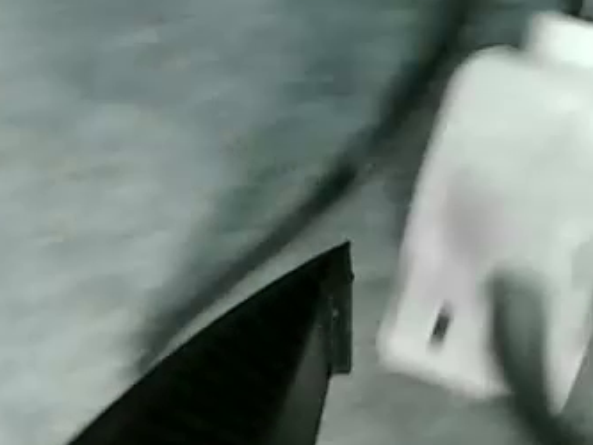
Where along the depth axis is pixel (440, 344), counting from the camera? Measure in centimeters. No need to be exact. 12 centimeters
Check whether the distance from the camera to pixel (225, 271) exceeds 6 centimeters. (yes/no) yes
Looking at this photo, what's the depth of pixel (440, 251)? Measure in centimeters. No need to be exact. 12 centimeters
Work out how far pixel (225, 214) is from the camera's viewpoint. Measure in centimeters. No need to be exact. 14 centimeters
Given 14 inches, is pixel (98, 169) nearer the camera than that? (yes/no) yes
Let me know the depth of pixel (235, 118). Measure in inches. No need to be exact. 5 inches
